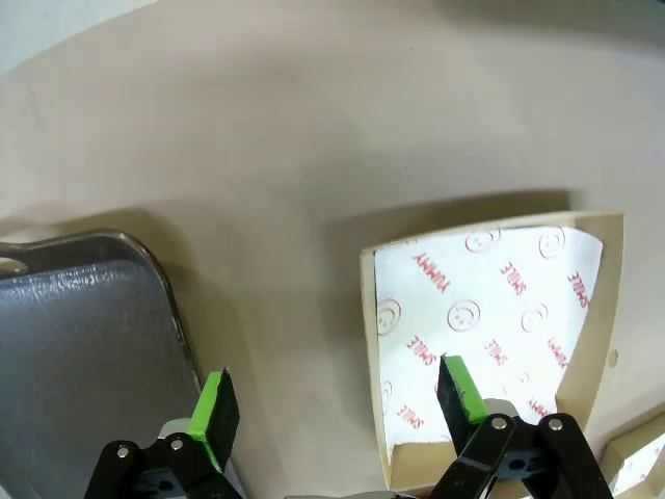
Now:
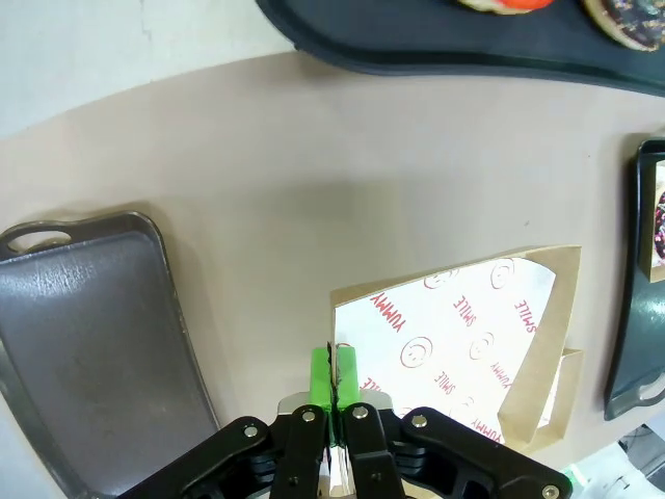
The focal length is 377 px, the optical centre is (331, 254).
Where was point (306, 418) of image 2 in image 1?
on the gripper
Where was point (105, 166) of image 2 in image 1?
[75, 148]
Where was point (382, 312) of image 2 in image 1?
moved
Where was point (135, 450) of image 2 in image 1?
out of view
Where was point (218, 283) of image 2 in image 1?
[268, 350]
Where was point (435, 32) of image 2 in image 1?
out of view
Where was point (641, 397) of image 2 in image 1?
out of view
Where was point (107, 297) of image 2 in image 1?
[89, 357]
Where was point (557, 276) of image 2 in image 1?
moved
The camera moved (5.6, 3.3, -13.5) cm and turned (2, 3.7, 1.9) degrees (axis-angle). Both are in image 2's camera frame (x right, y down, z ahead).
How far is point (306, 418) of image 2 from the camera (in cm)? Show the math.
Same point in image 1: it moves with the camera, so can't triangulate
Depth by eye ≈ 9.9 cm
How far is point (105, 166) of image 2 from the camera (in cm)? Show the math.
Same point in image 1: (75, 148)
Lens distortion: too large to triangulate
Depth by eye ≈ 28.5 cm
